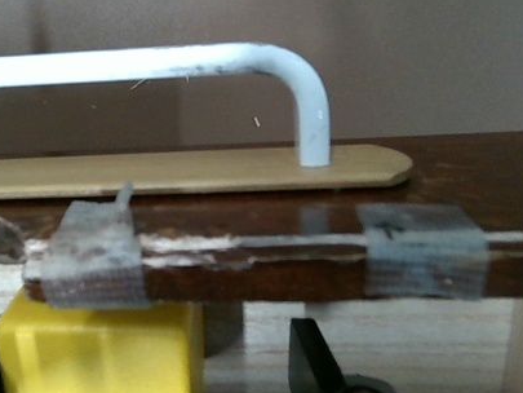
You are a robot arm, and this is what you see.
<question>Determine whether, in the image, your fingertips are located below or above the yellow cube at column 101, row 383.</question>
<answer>Above</answer>
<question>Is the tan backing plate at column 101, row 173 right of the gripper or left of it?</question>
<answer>Left</answer>
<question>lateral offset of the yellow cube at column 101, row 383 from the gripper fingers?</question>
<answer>13mm left</answer>
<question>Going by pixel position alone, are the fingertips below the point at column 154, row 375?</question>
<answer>No</answer>
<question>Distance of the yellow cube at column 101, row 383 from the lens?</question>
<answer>126mm</answer>
